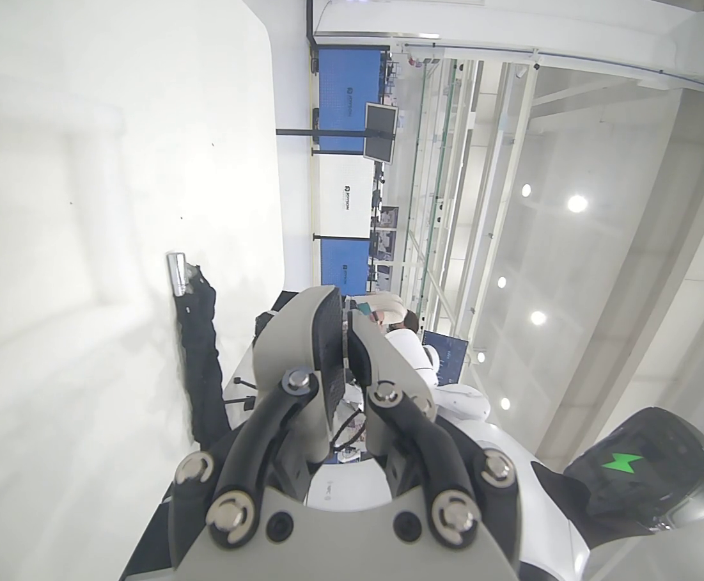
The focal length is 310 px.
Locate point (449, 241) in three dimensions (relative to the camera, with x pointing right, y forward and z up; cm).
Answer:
(168.7, 536.8, 84.0)

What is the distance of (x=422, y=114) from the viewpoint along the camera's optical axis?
4.786 metres

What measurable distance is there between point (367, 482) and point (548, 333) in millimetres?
4458

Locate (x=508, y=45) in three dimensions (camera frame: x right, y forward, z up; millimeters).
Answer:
(1768, 3460, 2765)

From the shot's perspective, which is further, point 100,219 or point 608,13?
point 608,13

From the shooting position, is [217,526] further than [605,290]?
No

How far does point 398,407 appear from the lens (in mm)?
82

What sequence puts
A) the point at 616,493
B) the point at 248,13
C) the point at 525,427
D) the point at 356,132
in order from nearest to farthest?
the point at 616,493 < the point at 248,13 < the point at 356,132 < the point at 525,427

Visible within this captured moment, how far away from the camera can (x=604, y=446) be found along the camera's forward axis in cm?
50.8

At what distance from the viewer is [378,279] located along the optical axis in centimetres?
575.3

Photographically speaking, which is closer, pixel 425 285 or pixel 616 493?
pixel 616 493

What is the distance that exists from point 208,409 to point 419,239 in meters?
5.475

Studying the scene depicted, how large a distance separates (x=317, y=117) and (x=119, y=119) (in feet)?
15.639

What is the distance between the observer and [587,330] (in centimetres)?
368.3

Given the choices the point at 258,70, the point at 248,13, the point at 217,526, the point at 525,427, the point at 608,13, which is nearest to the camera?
the point at 217,526

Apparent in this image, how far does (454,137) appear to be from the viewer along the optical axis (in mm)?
4836

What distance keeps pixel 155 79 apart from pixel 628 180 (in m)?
4.697

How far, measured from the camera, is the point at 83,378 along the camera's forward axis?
0.764 ft

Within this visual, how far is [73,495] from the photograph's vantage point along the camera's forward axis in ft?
0.709

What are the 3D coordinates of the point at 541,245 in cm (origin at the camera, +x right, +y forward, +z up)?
(265.4, 434.3, 63.4)

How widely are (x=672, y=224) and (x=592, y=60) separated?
80.02 inches

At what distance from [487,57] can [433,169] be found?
1623 millimetres

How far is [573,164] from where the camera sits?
398.3 centimetres
